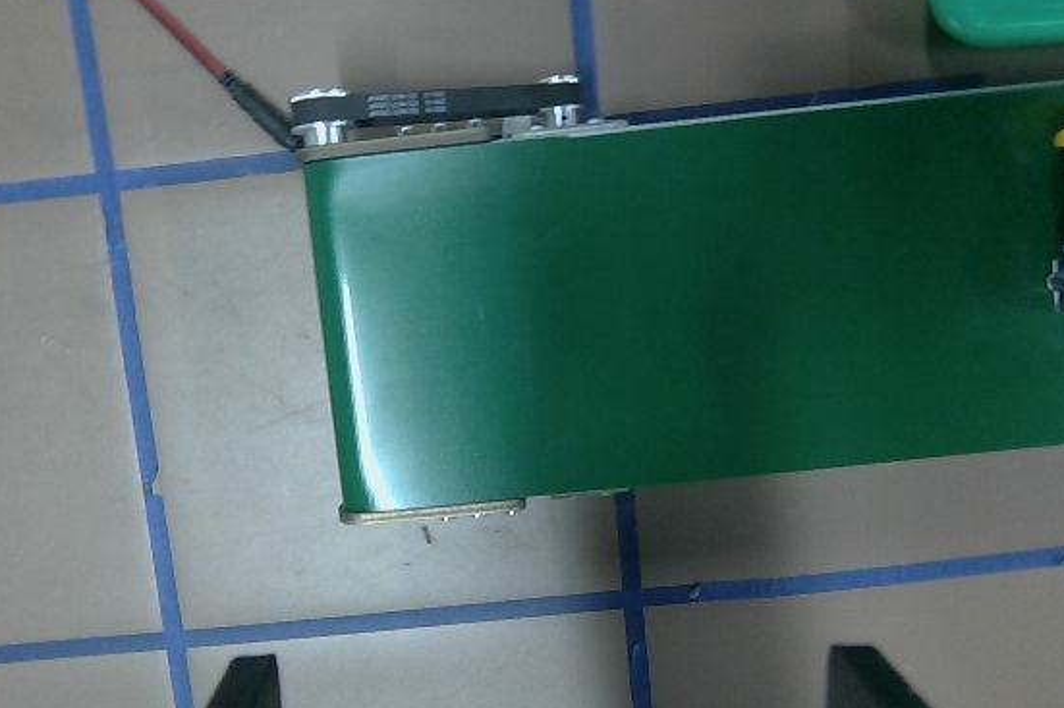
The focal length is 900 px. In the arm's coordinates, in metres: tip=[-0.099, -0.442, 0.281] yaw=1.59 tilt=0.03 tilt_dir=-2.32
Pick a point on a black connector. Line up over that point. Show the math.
Black connector: pixel (250, 99)
Spot straight below the gripper: (522, 438)
Offset right in the image ≈ -0.126 m
Offset up in the image ≈ 0.154 m
Image right, in the arm's axes = (cos(yaw), sin(yaw)) = (cos(1.59), sin(1.59)) = (-0.019, 1.000)
Image up, in the arm's axes = (-sin(yaw), cos(yaw)) = (-1.000, -0.019)
Move = offset right × image right + offset up × image up = -0.126 × (-0.019, 1.000) + 0.154 × (-1.000, -0.019) = (-0.152, -0.129) m
New position = tip + move = (-0.099, -0.442) + (-0.152, -0.129) = (-0.251, -0.571) m
Length of the move = √((-0.152)² + (-0.129)²) = 0.199 m
Lined up already (within 0.02 m)? 0.199 ≥ 0.02, so no
